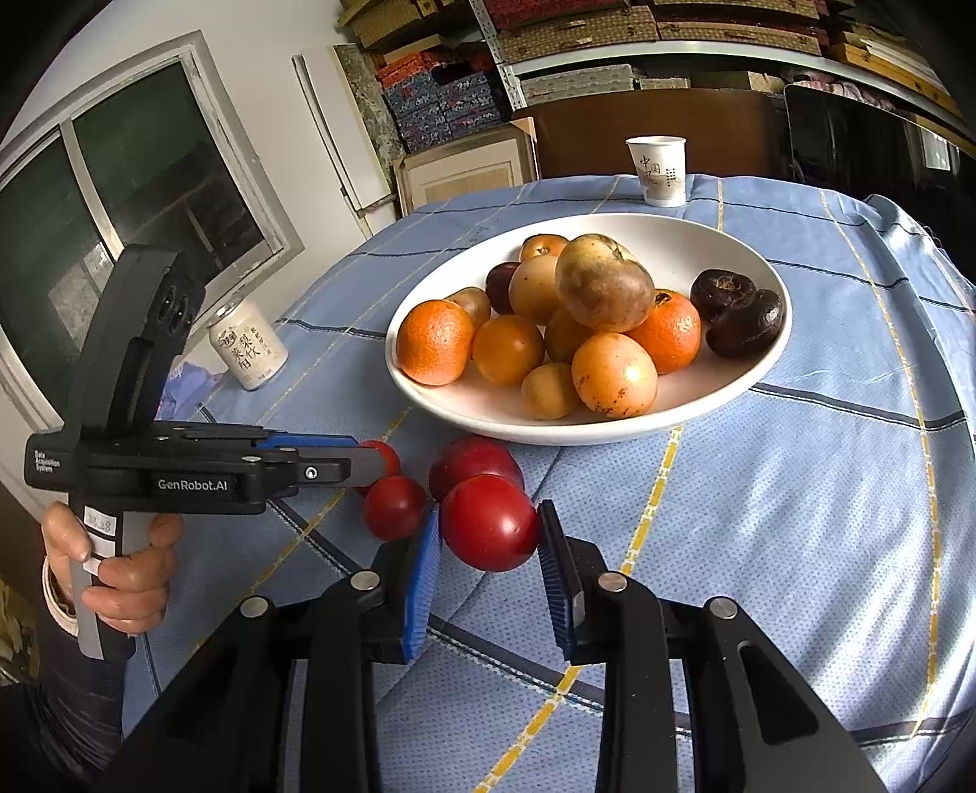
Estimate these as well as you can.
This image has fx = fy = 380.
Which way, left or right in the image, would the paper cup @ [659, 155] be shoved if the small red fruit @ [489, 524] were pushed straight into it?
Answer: right
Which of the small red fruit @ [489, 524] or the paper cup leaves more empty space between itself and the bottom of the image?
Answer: the paper cup
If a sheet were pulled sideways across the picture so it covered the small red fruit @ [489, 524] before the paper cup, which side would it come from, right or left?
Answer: left
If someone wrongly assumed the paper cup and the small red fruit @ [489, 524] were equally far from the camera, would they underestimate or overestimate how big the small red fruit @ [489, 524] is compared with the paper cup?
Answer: overestimate
